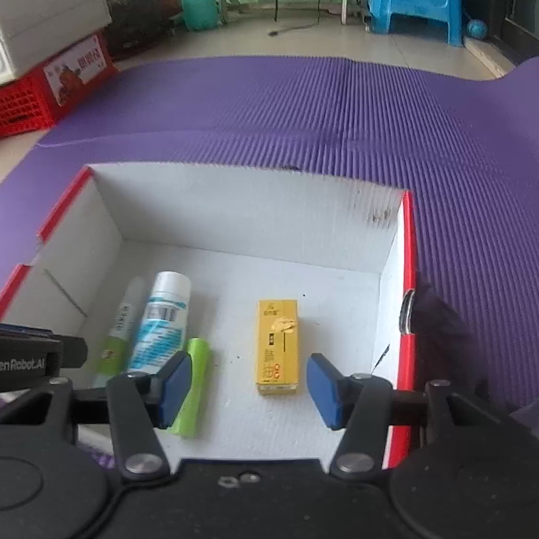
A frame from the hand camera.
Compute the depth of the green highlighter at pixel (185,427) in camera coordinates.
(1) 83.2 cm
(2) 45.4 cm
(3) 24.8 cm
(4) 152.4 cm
(3)
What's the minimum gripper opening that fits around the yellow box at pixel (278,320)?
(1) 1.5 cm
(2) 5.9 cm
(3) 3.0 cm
(3)
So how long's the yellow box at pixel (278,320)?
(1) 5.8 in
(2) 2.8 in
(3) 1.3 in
(2)
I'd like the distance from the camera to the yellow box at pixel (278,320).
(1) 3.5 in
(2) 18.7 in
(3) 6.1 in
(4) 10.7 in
(4)
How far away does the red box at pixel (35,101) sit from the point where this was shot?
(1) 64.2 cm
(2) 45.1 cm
(1)
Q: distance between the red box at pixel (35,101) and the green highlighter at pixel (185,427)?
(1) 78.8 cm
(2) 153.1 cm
(1)
